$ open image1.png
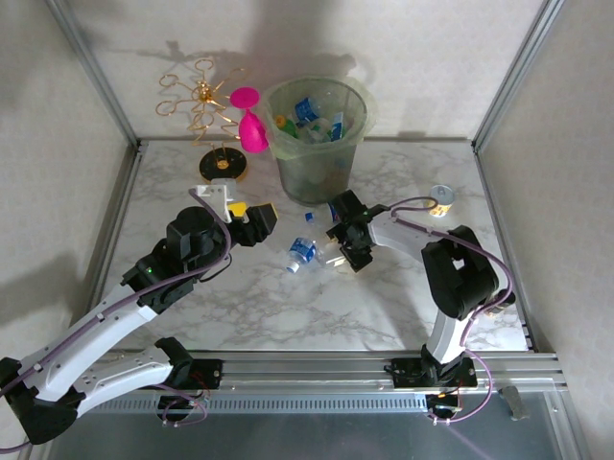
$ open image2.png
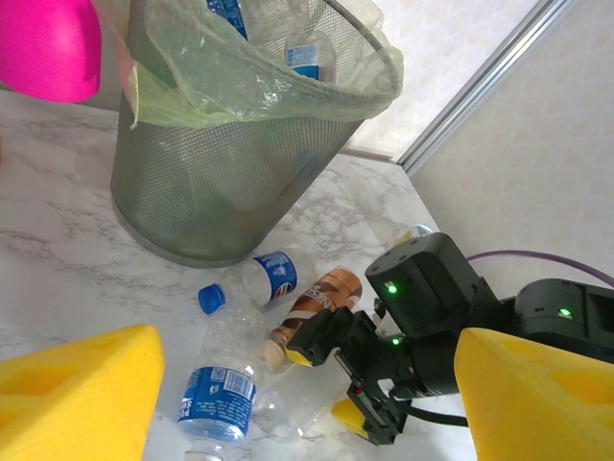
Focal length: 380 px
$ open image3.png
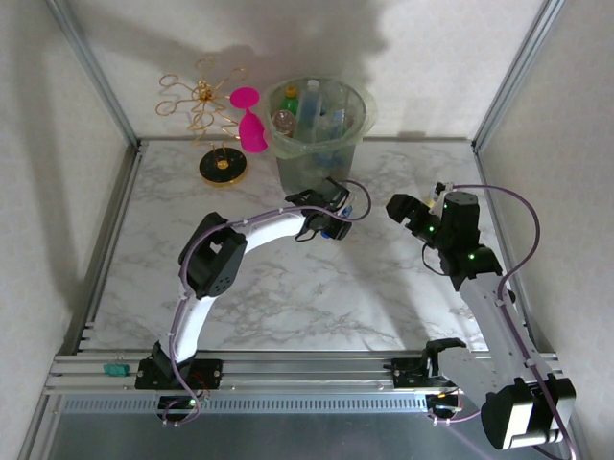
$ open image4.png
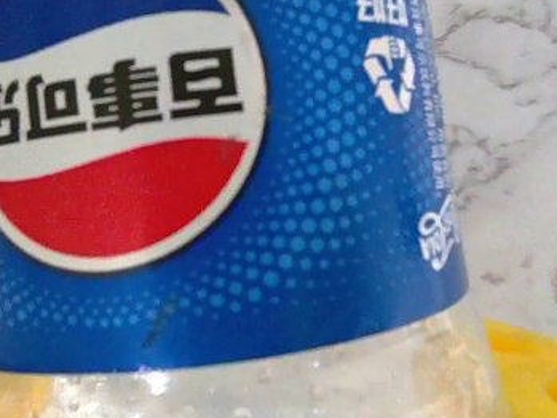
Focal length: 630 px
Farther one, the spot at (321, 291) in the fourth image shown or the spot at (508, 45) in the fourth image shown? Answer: the spot at (508, 45) in the fourth image shown
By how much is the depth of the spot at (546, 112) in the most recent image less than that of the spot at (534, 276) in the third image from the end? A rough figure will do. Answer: 58 centimeters
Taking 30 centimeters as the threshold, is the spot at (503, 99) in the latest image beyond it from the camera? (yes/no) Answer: no
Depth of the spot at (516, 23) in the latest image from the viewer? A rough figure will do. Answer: 14 centimeters
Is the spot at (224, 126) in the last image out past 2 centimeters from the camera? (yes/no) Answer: yes
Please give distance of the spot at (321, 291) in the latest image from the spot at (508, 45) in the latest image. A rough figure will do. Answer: 10 centimeters
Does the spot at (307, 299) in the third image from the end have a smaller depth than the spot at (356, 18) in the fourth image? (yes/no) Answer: no
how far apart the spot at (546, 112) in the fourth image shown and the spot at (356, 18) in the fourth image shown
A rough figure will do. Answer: 9 centimeters
